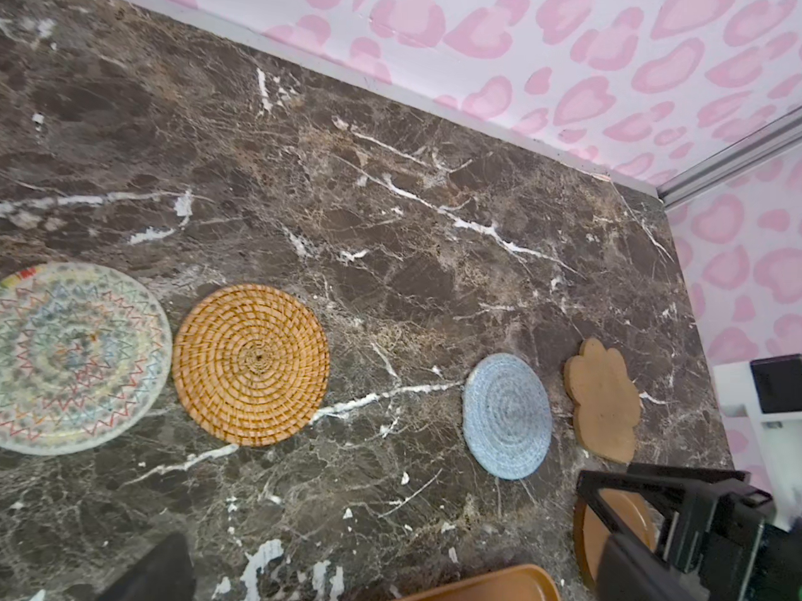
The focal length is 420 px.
Relative to my fingers, the tan rattan coaster at column 249, row 355 is on my left.
In camera coordinates, the flower-shaped coaster at column 602, row 391 has a depth of forty-six centimetres.
The sideways correction needed to align the end effector with the flower-shaped coaster at column 602, row 391 is twenty-four centimetres right.
In the gripper's forward direction, the gap from the tips to the tan rattan coaster at column 249, row 355 measures nineteen centimetres.
